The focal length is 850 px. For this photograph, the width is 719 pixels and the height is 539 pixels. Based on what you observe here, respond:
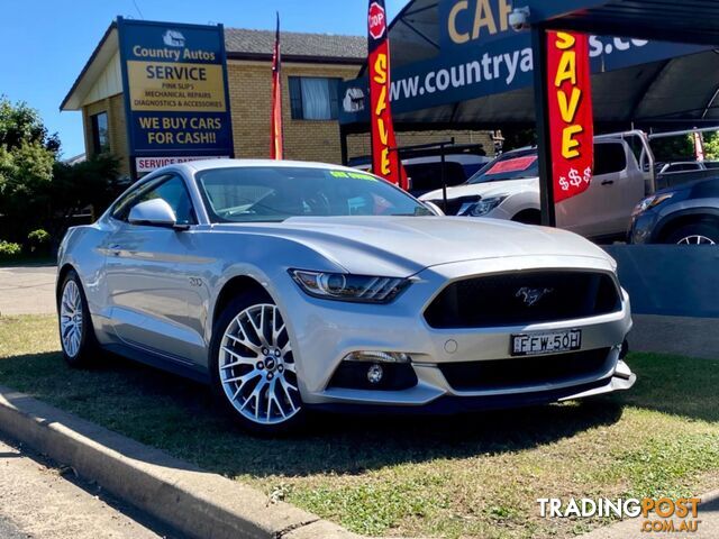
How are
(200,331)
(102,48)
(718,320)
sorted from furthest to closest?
(102,48), (718,320), (200,331)

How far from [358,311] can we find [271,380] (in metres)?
0.70

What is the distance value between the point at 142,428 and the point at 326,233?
154 cm

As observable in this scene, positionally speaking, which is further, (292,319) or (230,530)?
(292,319)

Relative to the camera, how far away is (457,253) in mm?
4234

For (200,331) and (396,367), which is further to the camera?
(200,331)

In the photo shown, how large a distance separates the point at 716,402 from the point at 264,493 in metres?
2.75

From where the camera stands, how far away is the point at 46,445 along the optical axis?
16.1 ft

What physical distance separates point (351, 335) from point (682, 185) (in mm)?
5703

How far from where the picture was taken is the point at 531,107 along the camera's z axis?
20094mm

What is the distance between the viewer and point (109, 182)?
26.9 m

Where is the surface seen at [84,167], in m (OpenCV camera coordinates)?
(-8.50, -3.15, 26.44)

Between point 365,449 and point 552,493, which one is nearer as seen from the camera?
point 552,493

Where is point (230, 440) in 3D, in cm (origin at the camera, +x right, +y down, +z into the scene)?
(-67, 89, 446)

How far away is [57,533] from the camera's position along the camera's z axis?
372cm

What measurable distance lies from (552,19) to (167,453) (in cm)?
506

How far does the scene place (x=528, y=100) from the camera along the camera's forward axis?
19578mm

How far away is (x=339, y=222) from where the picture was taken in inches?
191

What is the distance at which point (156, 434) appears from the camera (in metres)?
4.66

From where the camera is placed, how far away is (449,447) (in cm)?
423

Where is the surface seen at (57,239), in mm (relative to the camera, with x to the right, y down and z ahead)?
(-9485, -936, 26859)

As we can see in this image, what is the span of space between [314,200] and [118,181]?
2348 cm

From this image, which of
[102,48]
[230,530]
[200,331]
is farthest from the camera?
[102,48]
